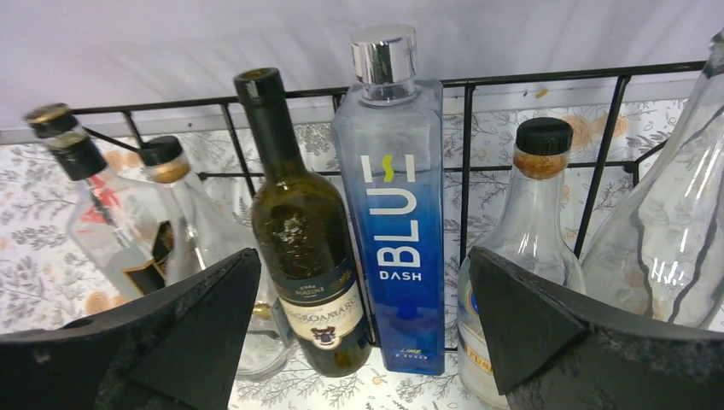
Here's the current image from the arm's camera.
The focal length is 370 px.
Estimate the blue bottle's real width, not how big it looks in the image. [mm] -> 57
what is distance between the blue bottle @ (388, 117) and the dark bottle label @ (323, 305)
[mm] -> 175
